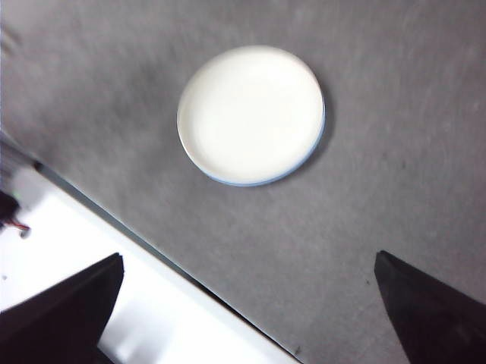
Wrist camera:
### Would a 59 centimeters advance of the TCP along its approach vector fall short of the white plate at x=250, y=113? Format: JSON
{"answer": false}

